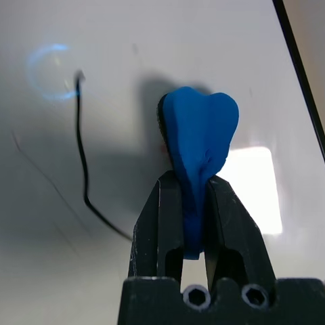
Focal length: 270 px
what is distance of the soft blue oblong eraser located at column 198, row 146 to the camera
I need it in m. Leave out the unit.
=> 0.111
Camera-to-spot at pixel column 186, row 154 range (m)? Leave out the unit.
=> 0.108
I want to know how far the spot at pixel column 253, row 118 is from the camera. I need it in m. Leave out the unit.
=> 0.141
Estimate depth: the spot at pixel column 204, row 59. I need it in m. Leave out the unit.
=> 0.131
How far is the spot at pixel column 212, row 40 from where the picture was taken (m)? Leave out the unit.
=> 0.130
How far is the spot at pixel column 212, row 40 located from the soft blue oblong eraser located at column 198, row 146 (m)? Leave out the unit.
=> 0.057
